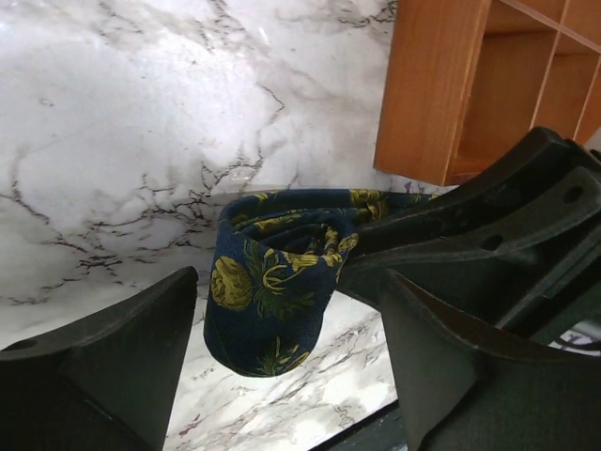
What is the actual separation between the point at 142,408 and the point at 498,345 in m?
0.09

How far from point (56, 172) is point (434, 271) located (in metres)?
0.15

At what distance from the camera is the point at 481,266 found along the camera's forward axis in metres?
0.16

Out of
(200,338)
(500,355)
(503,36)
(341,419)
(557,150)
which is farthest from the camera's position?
(341,419)

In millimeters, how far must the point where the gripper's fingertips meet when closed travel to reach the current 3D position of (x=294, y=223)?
34

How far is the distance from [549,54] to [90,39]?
0.785ft

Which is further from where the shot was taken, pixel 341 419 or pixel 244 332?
pixel 341 419

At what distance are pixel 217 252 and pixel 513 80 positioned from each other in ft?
0.71

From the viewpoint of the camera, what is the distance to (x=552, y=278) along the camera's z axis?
0.14 m

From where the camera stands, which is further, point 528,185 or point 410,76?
point 410,76

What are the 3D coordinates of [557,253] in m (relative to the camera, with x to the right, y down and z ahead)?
(0.098, 0.009, 0.141)

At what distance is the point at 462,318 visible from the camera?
9.3 centimetres

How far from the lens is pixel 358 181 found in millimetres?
221

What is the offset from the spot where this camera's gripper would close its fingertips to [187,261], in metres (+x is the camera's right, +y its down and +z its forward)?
(-0.047, -0.004, 0.019)

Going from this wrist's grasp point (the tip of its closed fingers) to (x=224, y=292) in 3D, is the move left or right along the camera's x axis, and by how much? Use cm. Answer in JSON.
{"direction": "left", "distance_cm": 2.3}

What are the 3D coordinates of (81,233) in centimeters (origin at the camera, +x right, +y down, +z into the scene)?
(-8.4, 0.1, 13.8)

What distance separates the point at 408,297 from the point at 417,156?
0.367 ft

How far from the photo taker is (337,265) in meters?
0.15

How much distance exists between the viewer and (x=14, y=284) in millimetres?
130

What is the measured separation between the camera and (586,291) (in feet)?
0.47

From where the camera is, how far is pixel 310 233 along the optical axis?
0.17 meters

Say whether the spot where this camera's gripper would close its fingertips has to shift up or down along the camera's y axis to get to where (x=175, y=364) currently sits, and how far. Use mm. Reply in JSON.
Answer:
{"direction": "down", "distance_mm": 27}

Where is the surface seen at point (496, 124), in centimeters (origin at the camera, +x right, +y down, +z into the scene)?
(13.0, -7.1, 24.6)

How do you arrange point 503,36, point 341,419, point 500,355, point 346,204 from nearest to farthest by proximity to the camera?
point 500,355 → point 346,204 → point 503,36 → point 341,419

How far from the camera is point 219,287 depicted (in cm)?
13.9

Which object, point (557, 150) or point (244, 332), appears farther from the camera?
point (557, 150)
